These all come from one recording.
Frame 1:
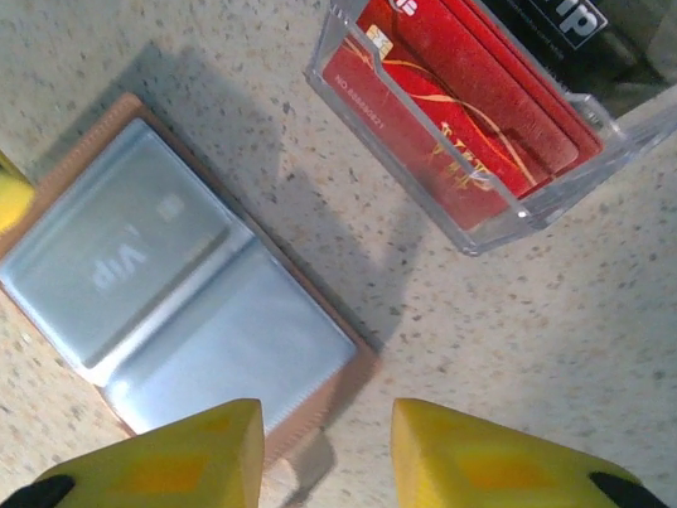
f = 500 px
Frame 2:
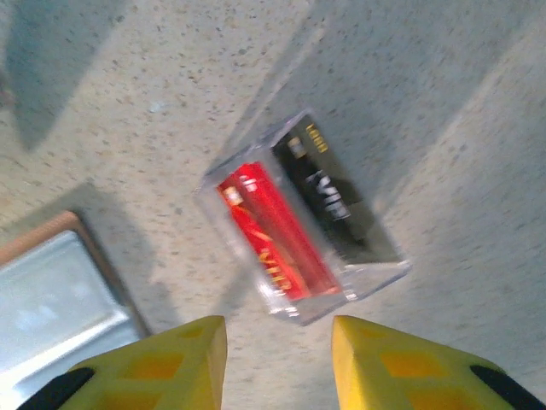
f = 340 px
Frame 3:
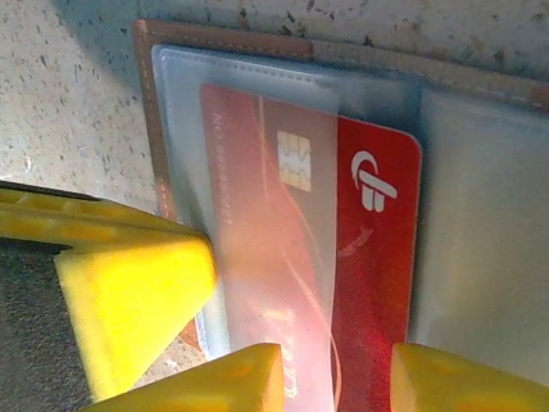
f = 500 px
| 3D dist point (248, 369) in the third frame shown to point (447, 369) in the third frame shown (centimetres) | 3 |
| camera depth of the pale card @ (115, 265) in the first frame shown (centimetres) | 20 |
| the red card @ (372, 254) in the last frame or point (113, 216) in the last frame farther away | point (113, 216) in the last frame |
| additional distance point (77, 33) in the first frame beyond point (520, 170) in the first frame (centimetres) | 4 |
